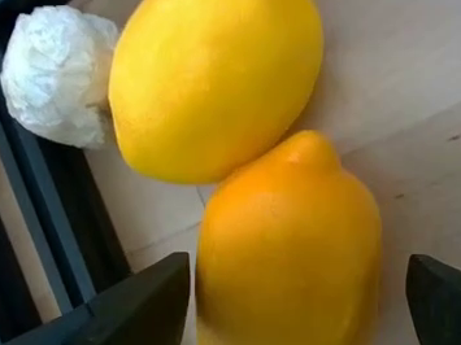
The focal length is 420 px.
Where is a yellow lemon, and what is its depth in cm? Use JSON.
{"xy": [217, 69], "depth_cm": 9.5}
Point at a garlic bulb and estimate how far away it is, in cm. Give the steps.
Location: (56, 74)
Edges: (52, 141), (62, 5)
Size in pixels = sqrt((62 - 52)^2 + (141 - 5)^2) = 136 px
Real size ≈ 3.9 cm
Distance = focal length * real size / size in pixels = 420 * 3.9 / 136 = 12.0 cm
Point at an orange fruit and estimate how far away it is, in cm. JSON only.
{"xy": [288, 275], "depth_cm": 9.4}
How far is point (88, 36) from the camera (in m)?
0.11
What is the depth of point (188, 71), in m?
0.10
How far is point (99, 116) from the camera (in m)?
0.12
